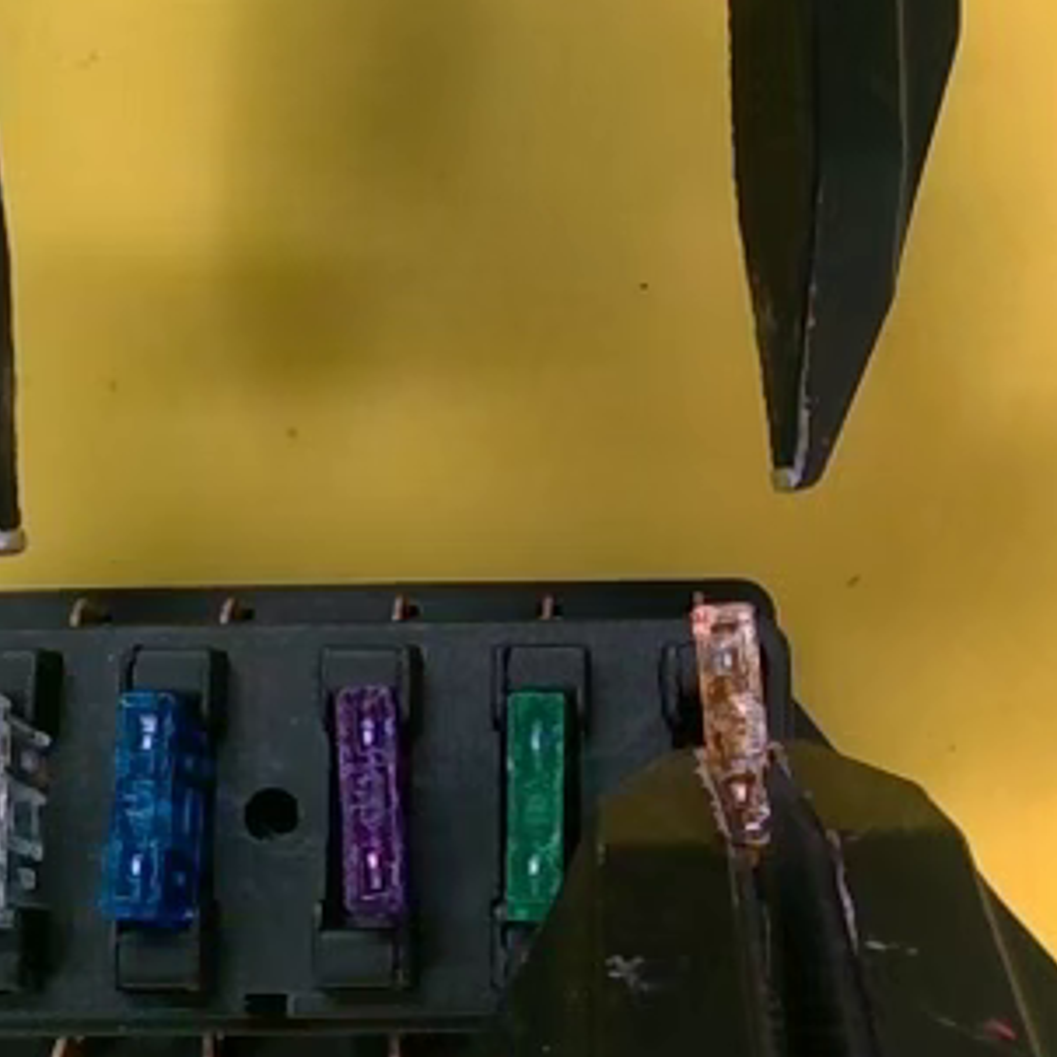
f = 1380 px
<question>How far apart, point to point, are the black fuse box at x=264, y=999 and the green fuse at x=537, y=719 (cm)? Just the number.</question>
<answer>3.5</answer>
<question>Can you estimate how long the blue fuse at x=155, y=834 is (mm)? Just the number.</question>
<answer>20</answer>
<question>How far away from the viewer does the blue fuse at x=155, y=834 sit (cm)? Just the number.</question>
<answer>11.9</answer>
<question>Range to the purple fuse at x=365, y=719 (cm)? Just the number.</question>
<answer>12.2</answer>
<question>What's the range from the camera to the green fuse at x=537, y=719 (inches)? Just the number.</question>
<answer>4.8</answer>
